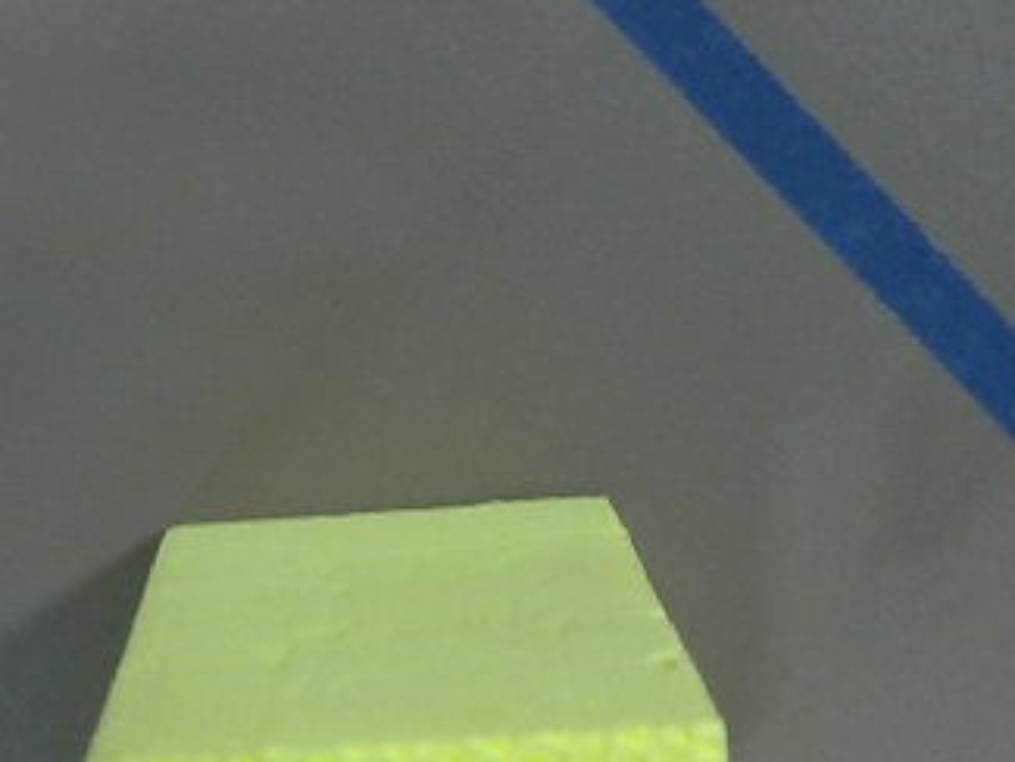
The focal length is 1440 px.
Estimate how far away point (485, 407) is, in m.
0.193
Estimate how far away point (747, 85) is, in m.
0.187
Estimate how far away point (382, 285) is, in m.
0.191
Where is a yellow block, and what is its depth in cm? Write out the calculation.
Position in the image: (404, 719)
Opposite edges: (104, 710), (716, 710)
Span in the image = 716 − 104 = 612 px
Real span ≈ 5.9 cm
Depth = focal length × real span ÷ span in the image = 1440 × 5.9 ÷ 612 = 13.9 cm
